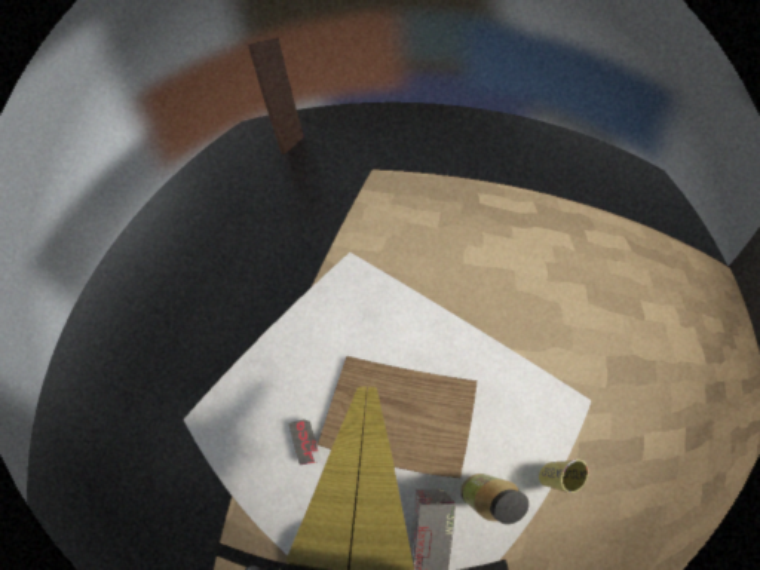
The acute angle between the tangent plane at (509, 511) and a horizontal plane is 0 deg.
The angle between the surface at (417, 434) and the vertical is 90 deg.
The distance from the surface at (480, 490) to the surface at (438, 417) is 0.10 m.
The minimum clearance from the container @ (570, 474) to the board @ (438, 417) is 0.10 m.
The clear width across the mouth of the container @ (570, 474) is 0.03 m.
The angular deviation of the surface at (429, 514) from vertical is 90 deg.
